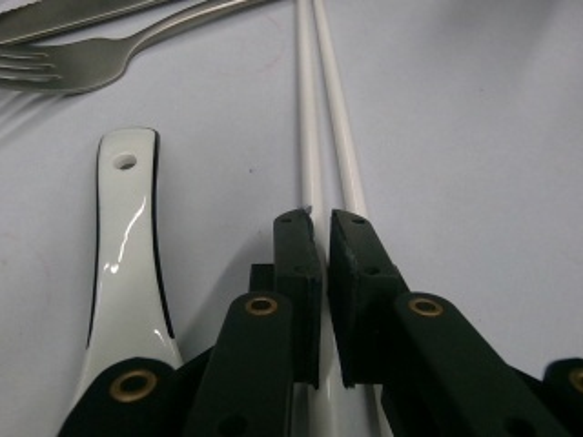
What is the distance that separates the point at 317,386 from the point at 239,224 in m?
0.052

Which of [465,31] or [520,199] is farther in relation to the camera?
[465,31]

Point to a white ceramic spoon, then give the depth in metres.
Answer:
[126, 244], 0.098 metres

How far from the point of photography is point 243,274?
111 mm

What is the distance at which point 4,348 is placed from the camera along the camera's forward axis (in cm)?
9.6

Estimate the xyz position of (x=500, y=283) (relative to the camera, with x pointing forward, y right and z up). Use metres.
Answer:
(0.119, 0.062, -0.019)

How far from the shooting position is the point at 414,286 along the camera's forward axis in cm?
11.5

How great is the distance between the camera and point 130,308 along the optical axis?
85 mm

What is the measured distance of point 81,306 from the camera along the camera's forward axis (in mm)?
102

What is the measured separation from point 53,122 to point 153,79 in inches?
1.41

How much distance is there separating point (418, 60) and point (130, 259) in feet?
0.424

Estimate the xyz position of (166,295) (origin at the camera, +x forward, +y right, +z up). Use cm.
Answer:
(10.6, -3.4, -2.1)

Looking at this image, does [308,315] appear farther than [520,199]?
No

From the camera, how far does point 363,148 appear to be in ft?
0.441

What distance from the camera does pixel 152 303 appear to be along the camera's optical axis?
93 mm

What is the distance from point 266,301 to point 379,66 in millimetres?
118

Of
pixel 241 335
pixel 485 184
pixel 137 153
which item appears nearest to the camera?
pixel 241 335

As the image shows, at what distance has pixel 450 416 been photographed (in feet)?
0.157
